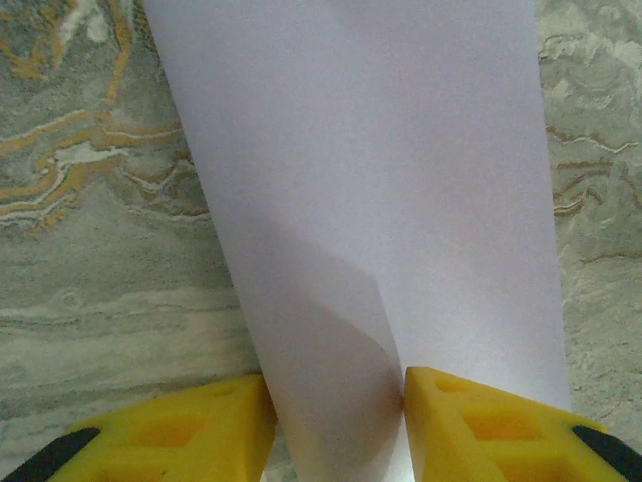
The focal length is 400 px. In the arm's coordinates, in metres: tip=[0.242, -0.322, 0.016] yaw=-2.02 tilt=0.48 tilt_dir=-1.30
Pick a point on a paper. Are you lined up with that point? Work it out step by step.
Paper: at (366, 140)
Spot straight below the gripper: (331, 389)
Error right in the image ≈ 0.009 m
Error up in the image ≈ 0.058 m
Image right, in the arm's axes = (cos(yaw), sin(yaw)) = (cos(-2.02), sin(-2.02)) = (-0.434, -0.901)
Image up, in the arm's axes = (-sin(yaw), cos(yaw)) = (0.901, -0.434)
Move = error right × image right + error up × image up = 0.009 × (-0.434, -0.901) + 0.058 × (0.901, -0.434) = (0.048, -0.033) m
Target = tip + move = (0.242, -0.322) + (0.048, -0.033) = (0.290, -0.355) m
Distance to move = √(0.048² + (-0.033)²) = 0.058 m
Lined up (within 0.02 m)? 0.058 ≥ 0.02, so no
